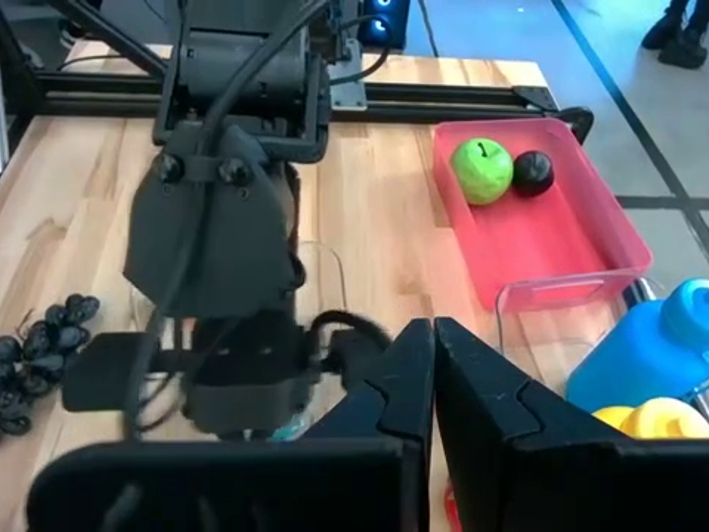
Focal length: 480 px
- depth gap the spot at (89, 50) vs the spot at (180, 80) (centimeters): 51
- nearest to cam (the spot at (251, 309)|the spot at (352, 116)): spot at (251, 309)
- the spot at (31, 413) observed depth (centimeters): 44
